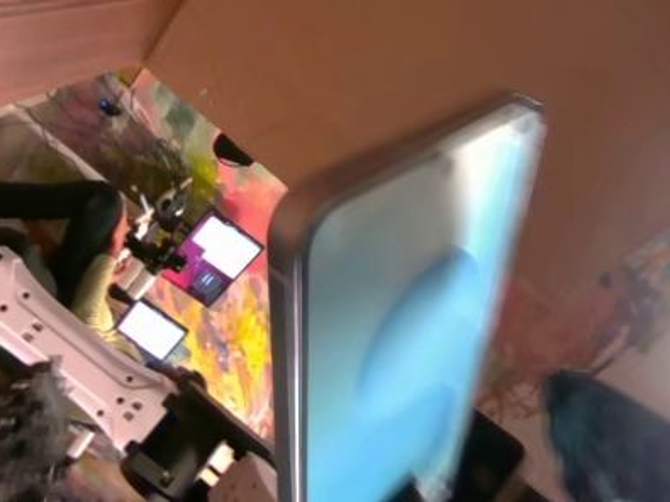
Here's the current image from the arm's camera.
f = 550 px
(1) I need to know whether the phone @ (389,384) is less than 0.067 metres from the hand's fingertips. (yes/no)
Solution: yes
